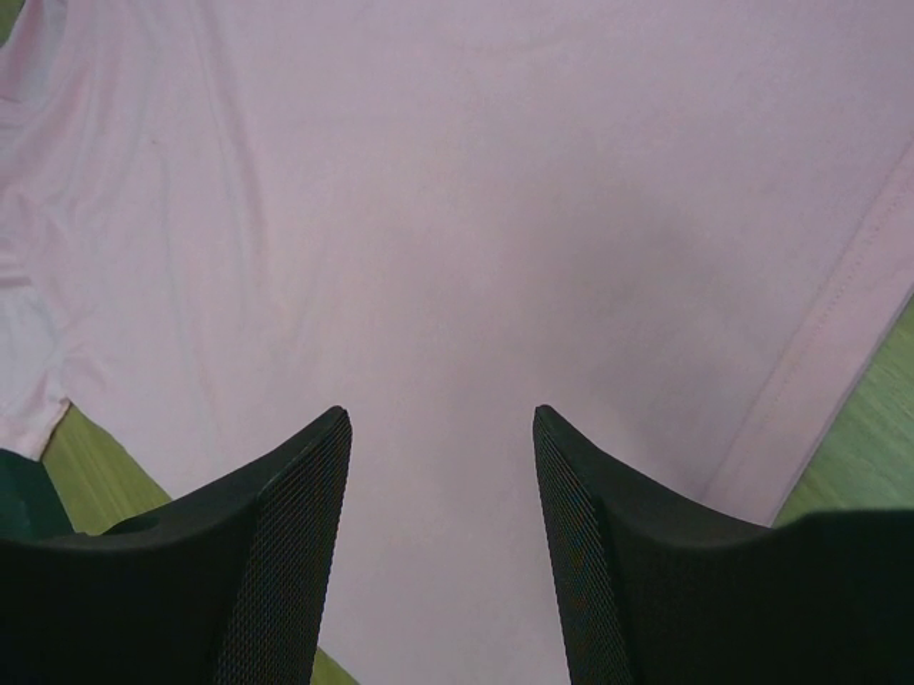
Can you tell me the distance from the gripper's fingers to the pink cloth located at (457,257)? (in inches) 4.9 in.
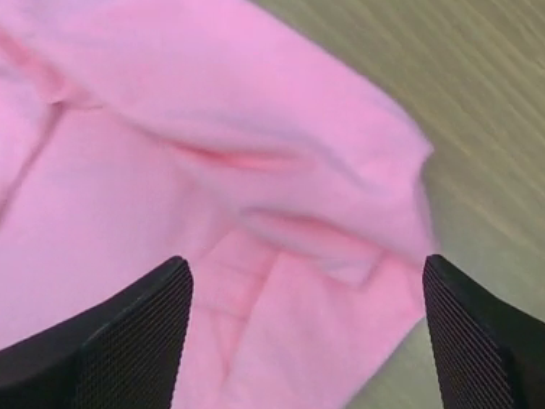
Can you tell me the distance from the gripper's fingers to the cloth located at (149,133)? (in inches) 7.5 in.
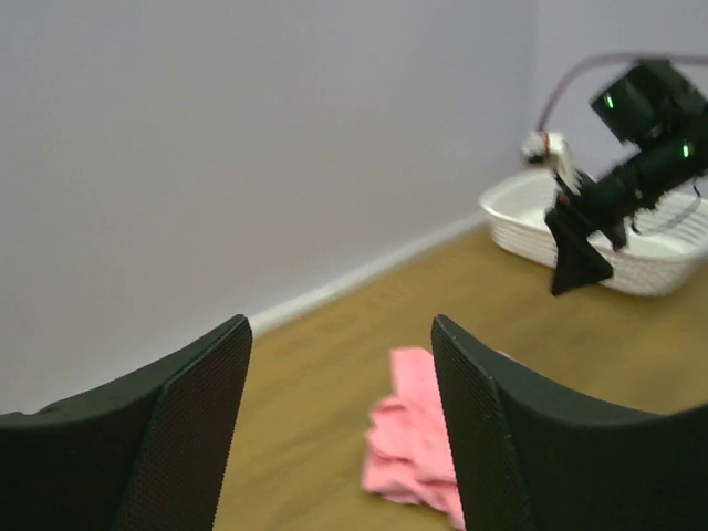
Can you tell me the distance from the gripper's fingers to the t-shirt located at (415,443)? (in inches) 15.6 in.
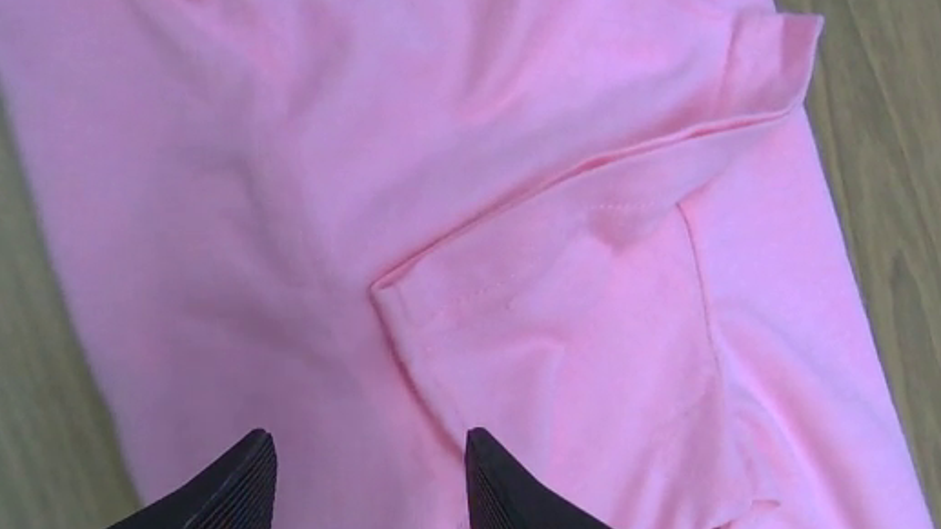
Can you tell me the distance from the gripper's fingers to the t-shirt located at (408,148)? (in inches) 3.6 in.
